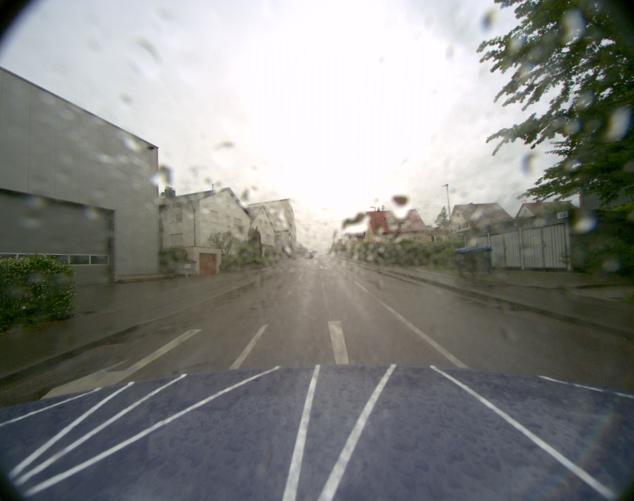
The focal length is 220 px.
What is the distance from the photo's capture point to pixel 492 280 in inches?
372

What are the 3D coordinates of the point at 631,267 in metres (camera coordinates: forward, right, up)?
(6.58, 9.38, -0.50)

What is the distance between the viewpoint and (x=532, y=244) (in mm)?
9196

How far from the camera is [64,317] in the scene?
18.1 feet

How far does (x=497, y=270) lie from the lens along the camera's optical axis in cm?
1240

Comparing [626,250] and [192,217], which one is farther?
[192,217]

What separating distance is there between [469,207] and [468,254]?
46005 mm

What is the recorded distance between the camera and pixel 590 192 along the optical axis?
695cm

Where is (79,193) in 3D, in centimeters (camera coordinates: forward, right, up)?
(1366, -1437, 342)

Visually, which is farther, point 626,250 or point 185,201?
point 185,201

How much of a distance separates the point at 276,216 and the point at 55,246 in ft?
159

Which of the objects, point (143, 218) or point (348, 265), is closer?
point (143, 218)

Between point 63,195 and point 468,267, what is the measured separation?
21.9 m

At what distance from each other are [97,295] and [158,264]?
8544mm

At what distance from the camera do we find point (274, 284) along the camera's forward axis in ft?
42.0

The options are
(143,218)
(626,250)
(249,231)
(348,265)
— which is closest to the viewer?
(626,250)

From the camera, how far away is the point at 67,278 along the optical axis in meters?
5.76

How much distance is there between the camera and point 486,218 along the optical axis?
44.5 m

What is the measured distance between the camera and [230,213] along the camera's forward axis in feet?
99.1

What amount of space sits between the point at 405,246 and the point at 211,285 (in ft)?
55.6

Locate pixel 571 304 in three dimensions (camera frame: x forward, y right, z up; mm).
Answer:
(5483, 6313, -1355)

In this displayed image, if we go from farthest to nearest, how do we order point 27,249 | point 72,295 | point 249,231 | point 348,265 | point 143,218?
1. point 249,231
2. point 348,265
3. point 143,218
4. point 27,249
5. point 72,295

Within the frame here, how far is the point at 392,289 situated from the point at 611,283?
255 inches
